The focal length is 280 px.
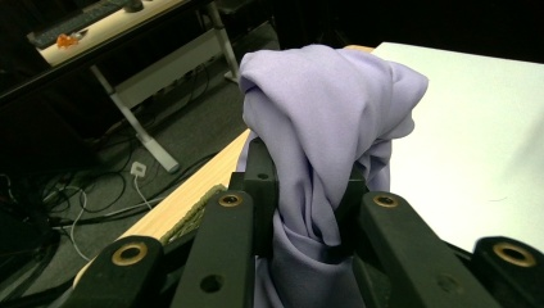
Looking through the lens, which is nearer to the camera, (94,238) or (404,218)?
(404,218)

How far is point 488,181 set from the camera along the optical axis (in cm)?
37.6

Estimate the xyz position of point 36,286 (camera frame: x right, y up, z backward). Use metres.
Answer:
(-1.035, -0.583, -1.215)

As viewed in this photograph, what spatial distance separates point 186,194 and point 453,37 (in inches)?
41.59

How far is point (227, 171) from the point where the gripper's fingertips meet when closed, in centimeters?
41.0

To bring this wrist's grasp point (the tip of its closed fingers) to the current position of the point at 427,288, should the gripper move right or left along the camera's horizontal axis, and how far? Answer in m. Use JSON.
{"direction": "right", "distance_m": 0.018}

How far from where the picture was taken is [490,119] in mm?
446

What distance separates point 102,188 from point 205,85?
972 mm

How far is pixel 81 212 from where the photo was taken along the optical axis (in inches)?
57.37

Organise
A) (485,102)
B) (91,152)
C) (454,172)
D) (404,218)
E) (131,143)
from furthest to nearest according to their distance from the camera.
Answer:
(131,143), (91,152), (485,102), (454,172), (404,218)

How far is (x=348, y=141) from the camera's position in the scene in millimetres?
81

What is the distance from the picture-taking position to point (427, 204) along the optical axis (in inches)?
14.66

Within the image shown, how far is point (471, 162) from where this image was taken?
40.2 centimetres

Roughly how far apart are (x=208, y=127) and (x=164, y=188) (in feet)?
1.50

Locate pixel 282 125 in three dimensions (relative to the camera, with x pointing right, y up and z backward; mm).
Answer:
(3, 9, -86)

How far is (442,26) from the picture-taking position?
99.8 cm

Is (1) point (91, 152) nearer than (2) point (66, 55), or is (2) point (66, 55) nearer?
(2) point (66, 55)

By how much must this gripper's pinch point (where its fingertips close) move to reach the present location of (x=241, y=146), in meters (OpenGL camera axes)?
(-0.070, 0.016, -0.446)

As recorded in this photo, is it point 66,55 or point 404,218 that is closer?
point 404,218

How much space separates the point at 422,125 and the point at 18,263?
1706 millimetres

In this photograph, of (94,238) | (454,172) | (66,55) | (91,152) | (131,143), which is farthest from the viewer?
(131,143)

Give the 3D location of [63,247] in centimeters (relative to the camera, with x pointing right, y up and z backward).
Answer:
(-100.4, -44.7, -132.8)

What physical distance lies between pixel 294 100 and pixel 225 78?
6.773ft

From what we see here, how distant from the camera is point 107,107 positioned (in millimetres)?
1738

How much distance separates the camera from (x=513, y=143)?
0.41 m

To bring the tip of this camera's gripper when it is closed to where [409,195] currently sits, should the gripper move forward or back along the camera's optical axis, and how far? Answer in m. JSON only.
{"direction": "forward", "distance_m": 0.276}

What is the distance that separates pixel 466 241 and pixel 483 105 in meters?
0.27
